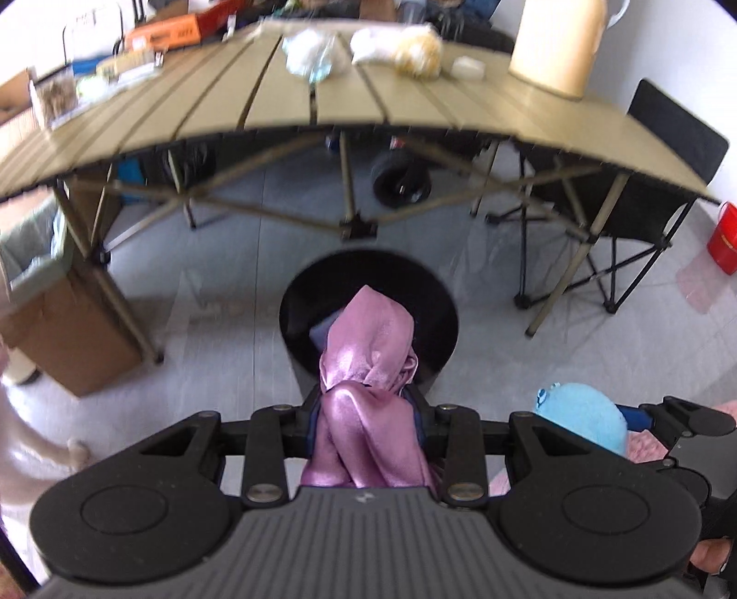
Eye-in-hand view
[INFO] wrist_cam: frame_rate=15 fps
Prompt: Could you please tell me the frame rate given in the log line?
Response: The frame rate given in the log is 15 fps.

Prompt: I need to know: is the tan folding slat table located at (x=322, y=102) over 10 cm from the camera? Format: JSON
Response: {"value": true}

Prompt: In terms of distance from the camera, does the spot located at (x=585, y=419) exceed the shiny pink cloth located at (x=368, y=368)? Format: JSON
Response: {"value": true}

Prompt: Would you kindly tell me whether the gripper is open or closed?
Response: Closed on something pinkish-purple

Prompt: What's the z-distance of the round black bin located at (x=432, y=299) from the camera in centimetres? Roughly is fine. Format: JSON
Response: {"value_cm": 47}

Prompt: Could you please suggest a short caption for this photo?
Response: Gripper holding crumpled material above a bin

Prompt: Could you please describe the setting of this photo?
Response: It is an indoor space with a shiny grey floor and a slatted table.

